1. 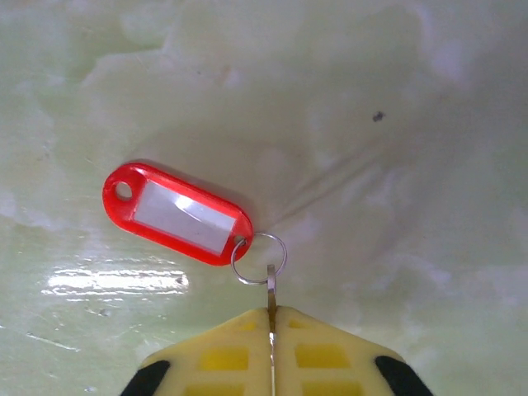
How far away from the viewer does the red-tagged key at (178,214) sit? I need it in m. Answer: 0.103 meters.
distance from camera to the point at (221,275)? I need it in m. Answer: 0.107 meters.
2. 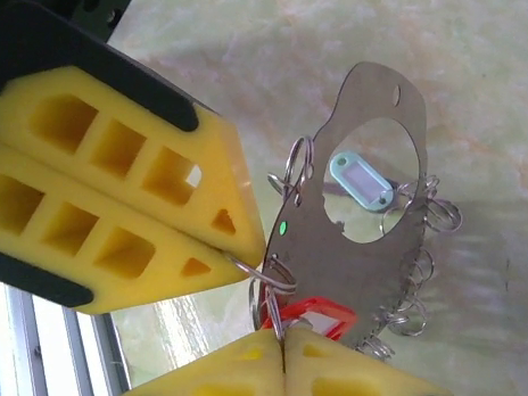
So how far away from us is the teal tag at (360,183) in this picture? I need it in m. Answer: 0.279 meters.
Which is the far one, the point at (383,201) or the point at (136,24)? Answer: The point at (136,24).
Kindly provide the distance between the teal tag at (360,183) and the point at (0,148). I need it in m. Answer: 0.225 meters.
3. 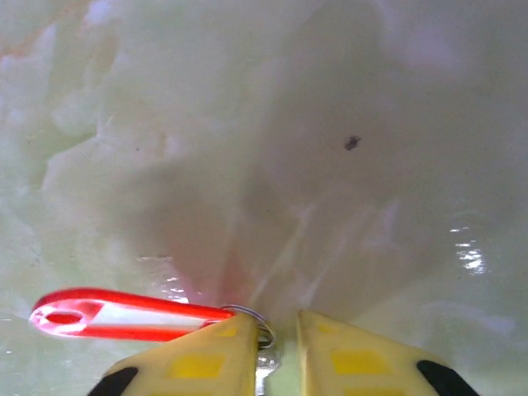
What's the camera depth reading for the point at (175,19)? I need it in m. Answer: 0.080 meters.
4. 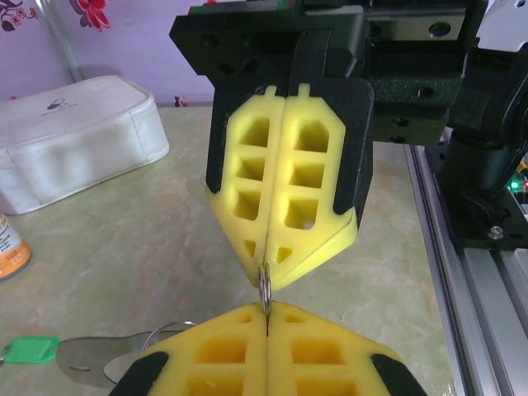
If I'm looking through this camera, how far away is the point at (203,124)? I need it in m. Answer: 0.615 meters.
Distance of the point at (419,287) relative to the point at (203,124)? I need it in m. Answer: 0.471 meters.
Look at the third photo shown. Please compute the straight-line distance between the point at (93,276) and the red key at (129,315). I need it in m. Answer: 0.021 meters.
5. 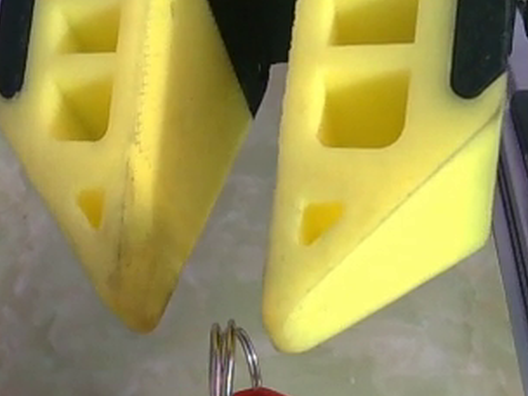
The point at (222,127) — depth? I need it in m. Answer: 0.130 meters.
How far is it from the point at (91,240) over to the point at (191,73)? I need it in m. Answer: 0.036 meters.
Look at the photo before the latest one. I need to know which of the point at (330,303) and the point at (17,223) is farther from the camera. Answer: The point at (17,223).
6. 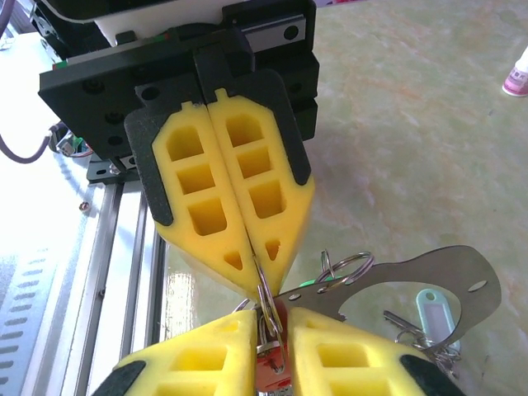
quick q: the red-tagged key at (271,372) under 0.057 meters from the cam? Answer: No.
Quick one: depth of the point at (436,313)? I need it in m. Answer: 0.235 meters.
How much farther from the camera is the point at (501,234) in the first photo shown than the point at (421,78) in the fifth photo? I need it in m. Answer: 0.023 meters.
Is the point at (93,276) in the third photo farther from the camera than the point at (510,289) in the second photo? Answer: No.
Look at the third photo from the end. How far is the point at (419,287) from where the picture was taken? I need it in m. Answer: 0.279 meters.
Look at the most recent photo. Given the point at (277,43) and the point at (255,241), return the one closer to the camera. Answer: The point at (255,241).
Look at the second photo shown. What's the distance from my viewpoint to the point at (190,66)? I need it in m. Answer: 0.366 meters.
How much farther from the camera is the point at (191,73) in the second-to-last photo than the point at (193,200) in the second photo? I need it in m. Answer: 0.020 meters.
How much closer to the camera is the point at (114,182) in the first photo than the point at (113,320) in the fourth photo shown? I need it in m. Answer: 0.186 meters.
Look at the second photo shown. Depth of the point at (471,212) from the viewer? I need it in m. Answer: 0.258 meters.
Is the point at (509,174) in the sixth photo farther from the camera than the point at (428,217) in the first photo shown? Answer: Yes.
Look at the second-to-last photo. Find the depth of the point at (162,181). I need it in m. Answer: 0.102 meters.
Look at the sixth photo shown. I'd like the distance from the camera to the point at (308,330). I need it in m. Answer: 0.076 meters.
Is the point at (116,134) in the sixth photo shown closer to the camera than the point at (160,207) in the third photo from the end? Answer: Yes.
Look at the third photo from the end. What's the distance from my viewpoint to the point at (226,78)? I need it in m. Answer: 0.133 meters.
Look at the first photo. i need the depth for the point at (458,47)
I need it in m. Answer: 0.094 meters.
